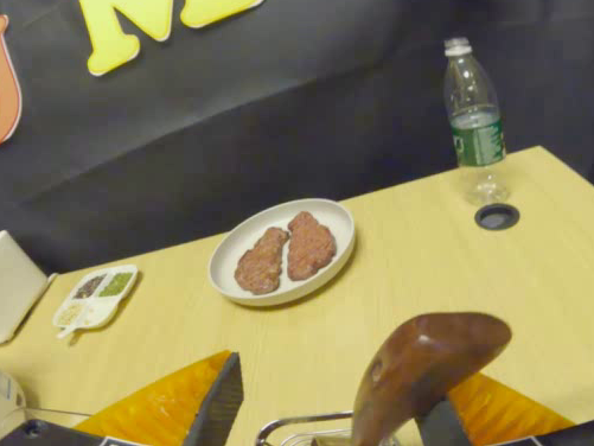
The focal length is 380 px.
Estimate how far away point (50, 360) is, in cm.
42.4
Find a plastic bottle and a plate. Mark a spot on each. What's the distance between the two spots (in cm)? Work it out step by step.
Plastic bottle: at (472, 102), depth ≈ 36.5 cm
Plate: at (324, 209), depth ≈ 51.0 cm
Difference across the image ≈ 19.9 cm
Depth difference = 51.0 − 36.5 = 14.5 cm
Straight-line distance = √(difference across the image² + depth difference²) = √(19.9² + 14.5²) = 24.6 cm
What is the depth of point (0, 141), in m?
0.608
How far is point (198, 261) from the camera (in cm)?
54.7
